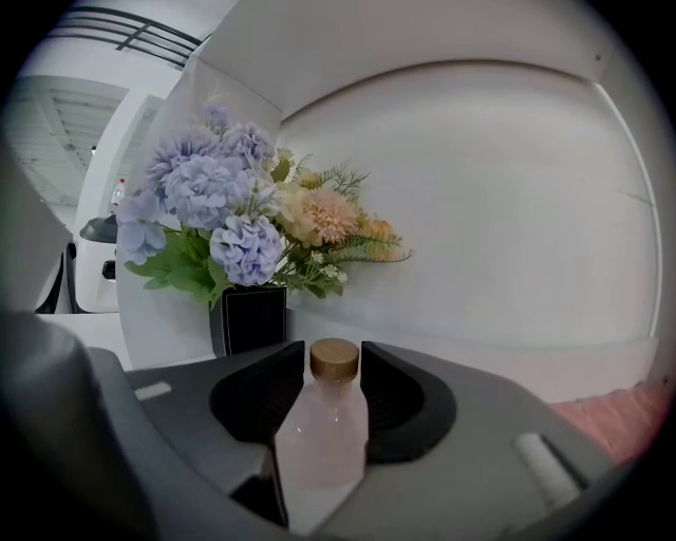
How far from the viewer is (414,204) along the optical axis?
187 mm

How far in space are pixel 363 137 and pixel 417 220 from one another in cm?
17.1

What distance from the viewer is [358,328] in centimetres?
22.3

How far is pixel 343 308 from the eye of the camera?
23.8 cm

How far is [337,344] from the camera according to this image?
0.305ft

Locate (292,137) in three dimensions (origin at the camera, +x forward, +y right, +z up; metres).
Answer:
(0.311, -0.104, 0.308)

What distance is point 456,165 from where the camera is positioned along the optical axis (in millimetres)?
154

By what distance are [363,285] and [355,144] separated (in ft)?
0.772

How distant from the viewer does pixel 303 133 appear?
294 millimetres

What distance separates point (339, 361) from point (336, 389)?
0.025m

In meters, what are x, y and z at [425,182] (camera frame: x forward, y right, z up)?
(0.178, 0.116, 0.111)

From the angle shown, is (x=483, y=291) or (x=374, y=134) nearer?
(x=483, y=291)

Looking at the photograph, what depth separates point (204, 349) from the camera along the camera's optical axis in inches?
9.33

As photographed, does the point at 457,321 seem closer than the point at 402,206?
Yes

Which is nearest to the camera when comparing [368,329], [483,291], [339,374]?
[339,374]

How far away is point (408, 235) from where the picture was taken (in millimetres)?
192

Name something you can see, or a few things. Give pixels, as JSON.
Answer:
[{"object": "black vase", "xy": [248, 316]}, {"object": "small bottle", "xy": [323, 433]}]
